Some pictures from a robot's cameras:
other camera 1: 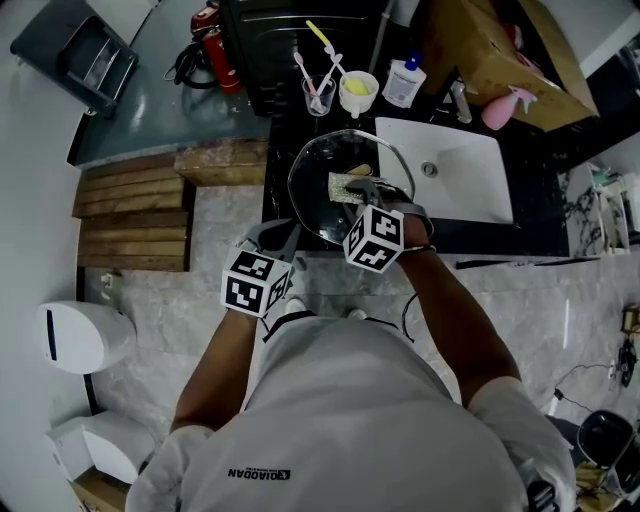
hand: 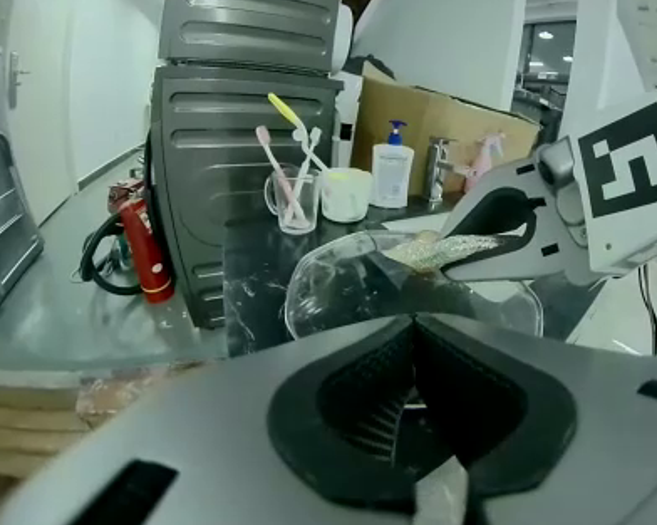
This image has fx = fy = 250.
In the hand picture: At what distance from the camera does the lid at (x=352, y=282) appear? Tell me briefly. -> Roughly 13.0 in from the viewpoint.
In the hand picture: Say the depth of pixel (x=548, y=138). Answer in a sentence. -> It's 49.2 in away.
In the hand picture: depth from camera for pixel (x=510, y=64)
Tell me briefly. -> Looks like 28.3 in.
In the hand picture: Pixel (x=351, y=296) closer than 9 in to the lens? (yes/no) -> no
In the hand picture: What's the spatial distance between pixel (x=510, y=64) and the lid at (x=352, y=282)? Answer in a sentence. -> I get 49.6 in.
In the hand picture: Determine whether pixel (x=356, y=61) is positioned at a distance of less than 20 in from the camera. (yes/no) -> no
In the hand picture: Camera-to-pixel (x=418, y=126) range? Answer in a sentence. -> It's roughly 24.4 in from the lens.
